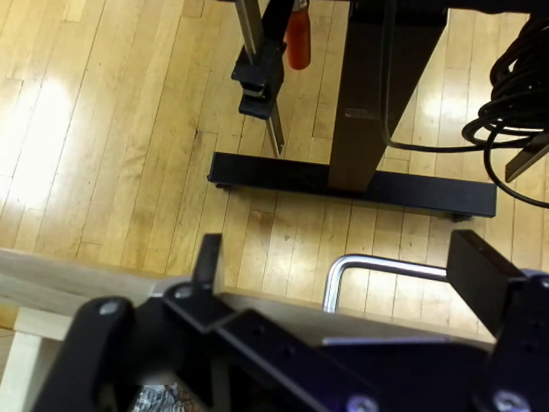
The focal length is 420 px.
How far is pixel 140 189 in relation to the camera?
1031 mm

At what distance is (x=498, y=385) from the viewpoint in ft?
0.25

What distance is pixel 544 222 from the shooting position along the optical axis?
934 millimetres

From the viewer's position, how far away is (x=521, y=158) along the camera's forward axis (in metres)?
0.36

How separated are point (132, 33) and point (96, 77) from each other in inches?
6.25

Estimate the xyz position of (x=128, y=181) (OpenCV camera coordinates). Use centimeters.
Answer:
(-36.7, -6.1, 103.8)

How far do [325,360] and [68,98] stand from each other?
121.8cm

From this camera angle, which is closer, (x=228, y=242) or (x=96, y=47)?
(x=228, y=242)

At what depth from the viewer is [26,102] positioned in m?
1.12

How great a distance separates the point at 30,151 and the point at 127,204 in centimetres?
32.0

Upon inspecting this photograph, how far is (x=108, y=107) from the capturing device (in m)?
1.09

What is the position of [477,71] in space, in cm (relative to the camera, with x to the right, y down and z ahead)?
(50.0, -33.2, 104.6)

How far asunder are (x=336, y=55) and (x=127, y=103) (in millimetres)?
562

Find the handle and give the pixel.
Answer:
[386,264]

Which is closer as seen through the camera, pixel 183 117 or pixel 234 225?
pixel 234 225

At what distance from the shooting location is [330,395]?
0.07m

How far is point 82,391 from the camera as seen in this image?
77mm

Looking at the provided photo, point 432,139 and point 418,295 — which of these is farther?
point 432,139
